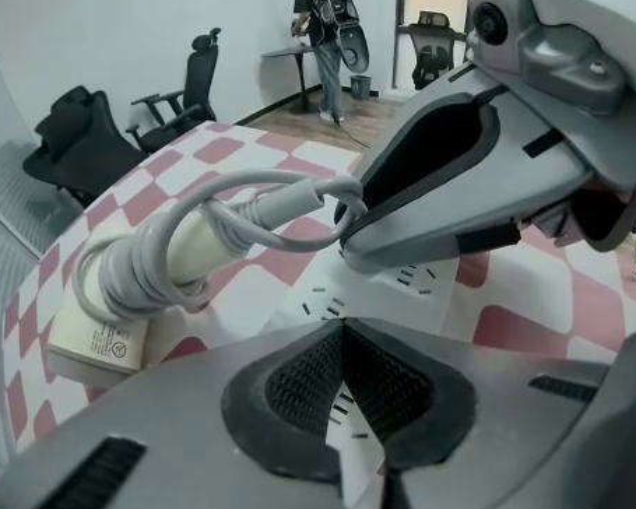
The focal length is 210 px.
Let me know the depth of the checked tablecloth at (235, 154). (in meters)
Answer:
approx. 0.29 meters
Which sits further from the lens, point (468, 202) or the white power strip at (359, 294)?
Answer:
the white power strip at (359, 294)
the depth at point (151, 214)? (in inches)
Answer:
approx. 10 inches
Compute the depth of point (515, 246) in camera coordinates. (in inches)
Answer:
approx. 6 inches
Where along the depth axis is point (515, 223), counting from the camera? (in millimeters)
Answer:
approx. 71 millimeters
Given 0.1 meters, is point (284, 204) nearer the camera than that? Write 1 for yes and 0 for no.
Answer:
1
